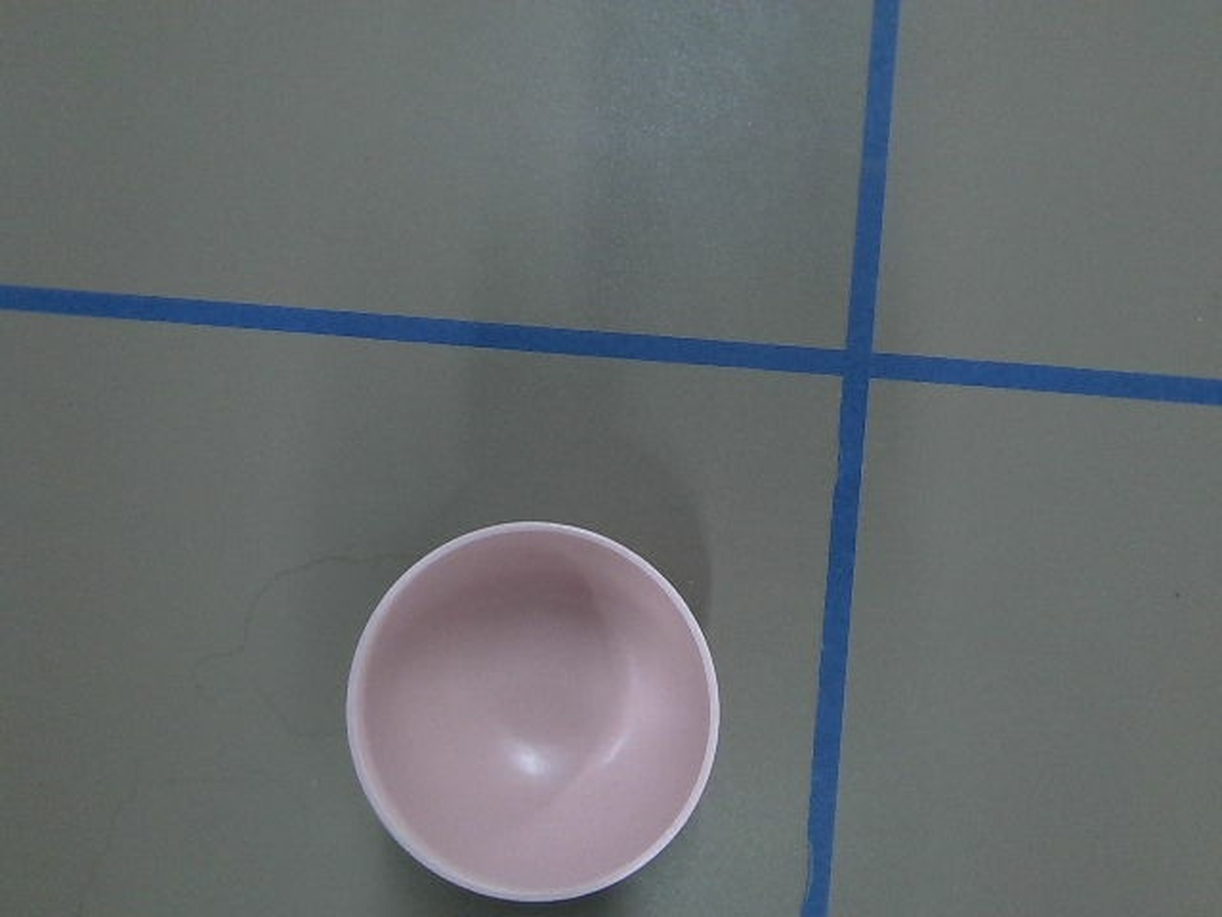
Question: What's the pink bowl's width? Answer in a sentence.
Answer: The true width of the pink bowl is 12.2 centimetres.

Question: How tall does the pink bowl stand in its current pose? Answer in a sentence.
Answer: The pink bowl stands 6.0 centimetres high.

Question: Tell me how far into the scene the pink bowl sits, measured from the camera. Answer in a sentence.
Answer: The distance between the lens and the pink bowl is 34.6 centimetres.

